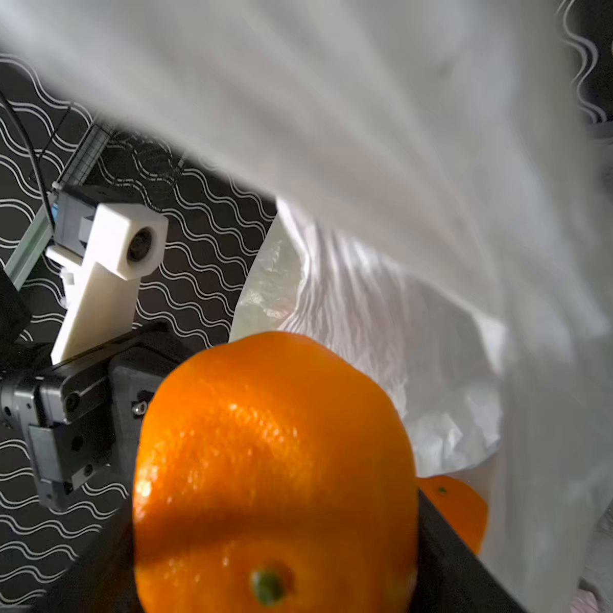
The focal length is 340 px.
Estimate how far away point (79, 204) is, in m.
0.164
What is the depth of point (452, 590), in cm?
6.6
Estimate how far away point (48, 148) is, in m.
0.515
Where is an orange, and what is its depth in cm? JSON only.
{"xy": [276, 481], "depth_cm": 6.4}
